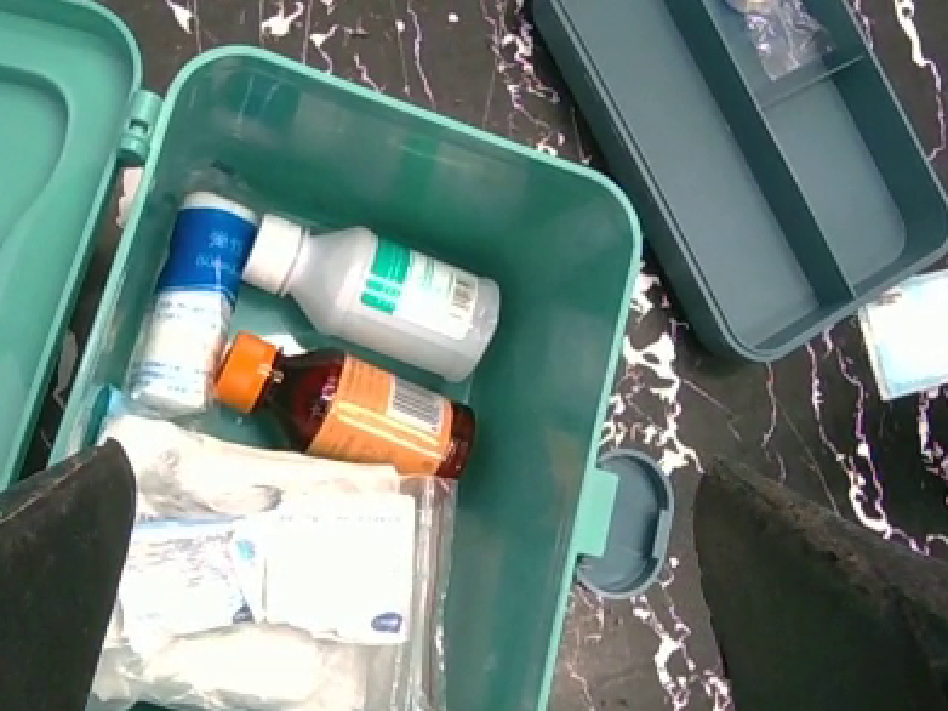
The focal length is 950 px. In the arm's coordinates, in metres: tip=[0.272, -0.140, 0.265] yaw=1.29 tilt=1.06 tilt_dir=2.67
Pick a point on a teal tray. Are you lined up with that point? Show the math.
Teal tray: at (789, 197)
Spot straight below the gripper: (244, 489)
Offset right in the picture ≈ 0.265 m
Offset up in the picture ≈ 0.144 m
Picture right, in the arm's axes = (cos(yaw), sin(yaw)) = (cos(1.29), sin(1.29)) = (0.277, 0.961)
Picture up, in the arm's axes = (-sin(yaw), cos(yaw)) = (-0.961, 0.277)
Move = offset right × picture right + offset up × picture up = 0.265 × (0.277, 0.961) + 0.144 × (-0.961, 0.277) = (-0.065, 0.295) m
Goal = tip + move = (0.272, -0.140) + (-0.065, 0.295) = (0.207, 0.155) m
Distance to move = √((-0.065)² + 0.295²) = 0.302 m
Lined up (within 0.02 m)? 0.302 ≥ 0.02, so no
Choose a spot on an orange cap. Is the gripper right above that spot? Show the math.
Orange cap: at (250, 357)
Spot straight below the gripper: (244, 489)
Offset right in the picture ≈ 0.004 m
Offset up in the picture ≈ 0.050 m
Picture right, in the arm's axes = (cos(yaw), sin(yaw)) = (cos(1.29), sin(1.29)) = (0.277, 0.961)
Picture up, in the arm's axes = (-sin(yaw), cos(yaw)) = (-0.961, 0.277)
Move = offset right × picture right + offset up × picture up = 0.004 × (0.277, 0.961) + 0.050 × (-0.961, 0.277) = (-0.047, 0.018) m
Goal = tip + move = (0.272, -0.140) + (-0.047, 0.018) = (0.225, -0.122) m
Distance to move = √((-0.047)² + 0.018²) = 0.050 m
Lined up (within 0.02 m)? 0.050 ≥ 0.02, so no
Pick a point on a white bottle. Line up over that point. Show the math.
White bottle: at (396, 302)
Spot straight below the gripper: (244, 489)
Offset right in the picture ≈ 0.057 m
Offset up in the picture ≈ 0.072 m
Picture right, in the arm's axes = (cos(yaw), sin(yaw)) = (cos(1.29), sin(1.29)) = (0.277, 0.961)
Picture up, in the arm's axes = (-sin(yaw), cos(yaw)) = (-0.961, 0.277)
Move = offset right × picture right + offset up × picture up = 0.057 × (0.277, 0.961) + 0.072 × (-0.961, 0.277) = (-0.053, 0.075) m
Goal = tip + move = (0.272, -0.140) + (-0.053, 0.075) = (0.219, -0.065) m
Distance to move = √((-0.053)² + 0.075²) = 0.092 m
Lined up to begin with (within 0.02 m)? 0.092 ≥ 0.02, so no
